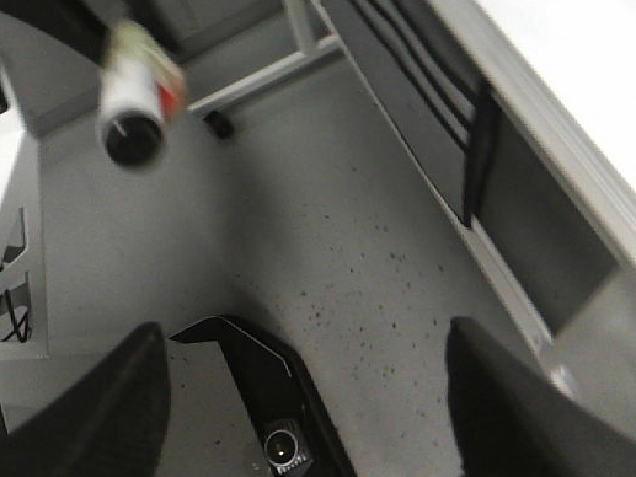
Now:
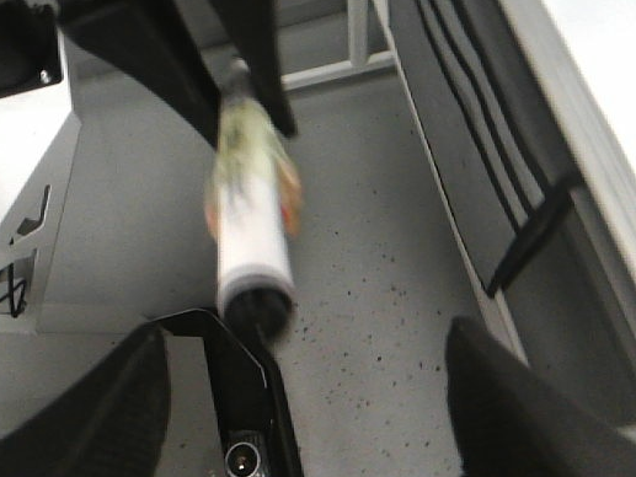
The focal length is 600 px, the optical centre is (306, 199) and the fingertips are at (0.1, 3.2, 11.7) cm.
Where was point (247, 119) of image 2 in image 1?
[127, 32]
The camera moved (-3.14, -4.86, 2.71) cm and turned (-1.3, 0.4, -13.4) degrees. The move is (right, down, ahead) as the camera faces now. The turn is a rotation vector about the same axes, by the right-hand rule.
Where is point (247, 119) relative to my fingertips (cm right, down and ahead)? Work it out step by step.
In image 1: (127, 32)
Lens distortion: small
Corrected for the turn = (127, 32) rotated by (1.3, -0.4, 13.4) degrees = (167, -21)
Parallax in y = -21 - 119 = -140 px
Pixels from centre = -21 - 199 = -220 px
Depth = (focal length * move down - pixels from centre * move ahead) / parallax = (600 * (-4.86) - (-220) * 2.71) / (-140) = (-2916 - (-596.2)) / (-140) = -2319.8 / (-140) = 16.6 cm
Right of the camera = (x - centre x) * depth / focal length = (247 - 306) * 16.6 / 600 = -1.6 cm
Down from the camera = (y - centre y) * depth / focal length = (119 - 199) * 16.6 / 600 = -2.2 cm
From the fingertips = (right, down, depth) - fingertips = (-1.6, -2.2, 16.6) - (0.1, 3.2, 11.7) = (-1.7, -5.4, 4.9) cm
Would the fingertips close on that exact spot? no
